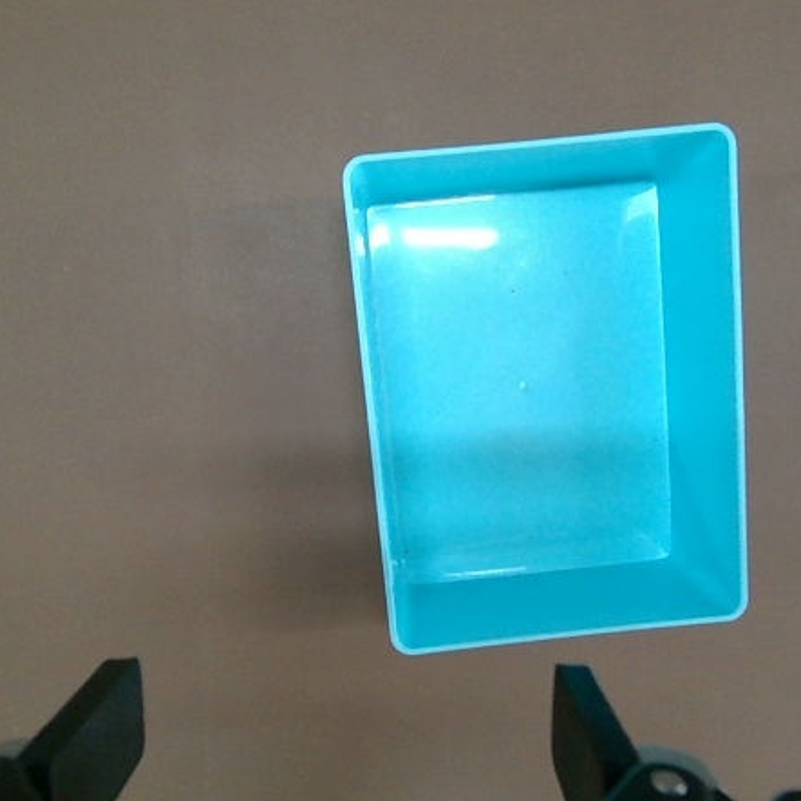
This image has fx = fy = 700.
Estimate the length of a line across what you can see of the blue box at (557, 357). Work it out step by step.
Physical size ≈ 31.7 cm
Endpoints: (537, 141), (583, 632)
Size in the image = √((583 - 537)² + (632 - 141)²) = 493 px
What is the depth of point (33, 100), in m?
0.507
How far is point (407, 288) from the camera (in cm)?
52.9
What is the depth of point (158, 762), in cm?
57.3
